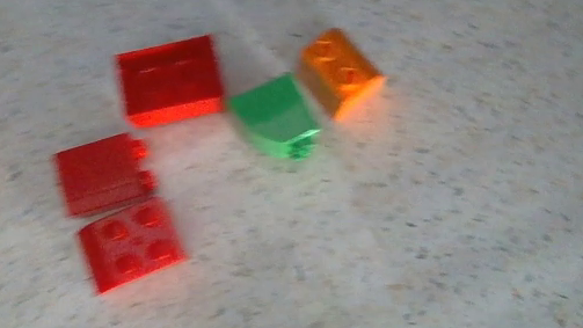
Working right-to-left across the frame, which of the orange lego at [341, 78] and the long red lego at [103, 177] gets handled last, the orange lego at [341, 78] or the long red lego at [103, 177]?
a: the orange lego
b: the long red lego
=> b: the long red lego
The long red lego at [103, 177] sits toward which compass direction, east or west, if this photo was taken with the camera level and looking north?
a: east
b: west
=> b: west
